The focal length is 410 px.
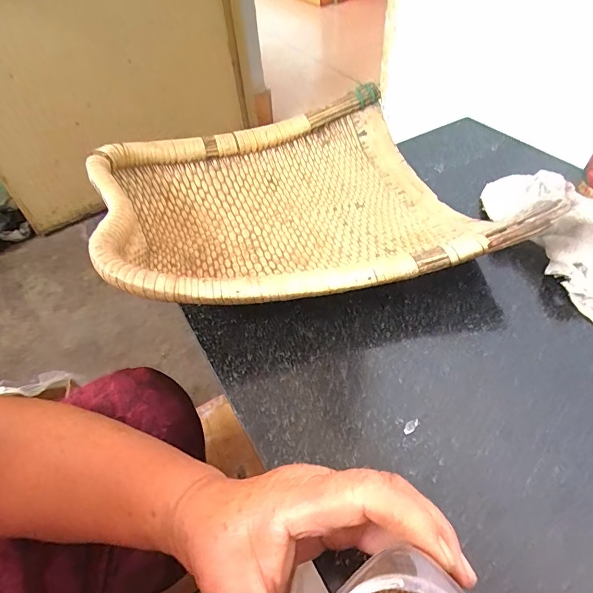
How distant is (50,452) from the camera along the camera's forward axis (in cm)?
28.4

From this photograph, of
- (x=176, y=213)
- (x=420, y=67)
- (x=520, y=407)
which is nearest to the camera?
(x=520, y=407)

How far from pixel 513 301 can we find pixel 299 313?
20.7cm

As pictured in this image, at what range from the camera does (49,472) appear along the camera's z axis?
0.910 feet

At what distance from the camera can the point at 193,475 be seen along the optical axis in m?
0.262

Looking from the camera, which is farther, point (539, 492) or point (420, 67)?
point (420, 67)

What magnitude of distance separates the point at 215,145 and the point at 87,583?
1.678ft

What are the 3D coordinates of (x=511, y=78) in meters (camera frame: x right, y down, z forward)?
(0.471, -0.476, 0.890)

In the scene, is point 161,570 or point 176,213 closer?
point 161,570

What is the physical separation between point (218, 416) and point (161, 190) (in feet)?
1.091

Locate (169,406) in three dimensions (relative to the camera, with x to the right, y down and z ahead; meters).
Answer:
(-0.122, 0.105, 0.388)

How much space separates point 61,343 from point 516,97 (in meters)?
1.288

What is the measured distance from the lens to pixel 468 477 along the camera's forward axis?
28.9 cm

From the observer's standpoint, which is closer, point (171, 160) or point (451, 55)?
point (171, 160)

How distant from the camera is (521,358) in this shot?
1.147ft

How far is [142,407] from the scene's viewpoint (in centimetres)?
37.2

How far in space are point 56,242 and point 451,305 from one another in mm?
1404

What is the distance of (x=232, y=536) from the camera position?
206mm

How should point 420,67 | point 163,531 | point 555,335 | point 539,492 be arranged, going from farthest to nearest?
1. point 420,67
2. point 555,335
3. point 539,492
4. point 163,531

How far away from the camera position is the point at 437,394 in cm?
33.6

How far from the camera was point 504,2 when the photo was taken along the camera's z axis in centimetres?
79.7

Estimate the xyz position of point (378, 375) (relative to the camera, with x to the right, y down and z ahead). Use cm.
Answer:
(7.1, 6.8, 35.3)

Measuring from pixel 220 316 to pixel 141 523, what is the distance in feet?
0.684
